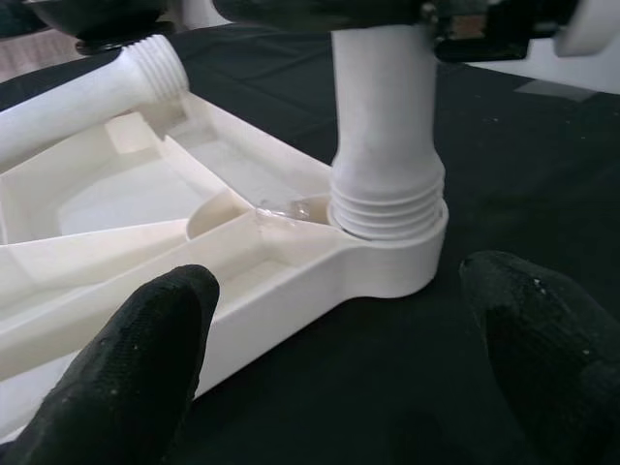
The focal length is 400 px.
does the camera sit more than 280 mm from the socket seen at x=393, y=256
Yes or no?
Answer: No
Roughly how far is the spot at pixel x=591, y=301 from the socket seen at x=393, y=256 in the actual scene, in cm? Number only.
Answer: 11.5
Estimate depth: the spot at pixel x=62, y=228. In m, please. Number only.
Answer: 0.275
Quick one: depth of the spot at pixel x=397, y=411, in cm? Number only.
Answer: 15.7
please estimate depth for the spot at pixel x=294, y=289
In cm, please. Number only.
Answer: 17.1
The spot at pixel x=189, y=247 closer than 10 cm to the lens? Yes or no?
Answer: No
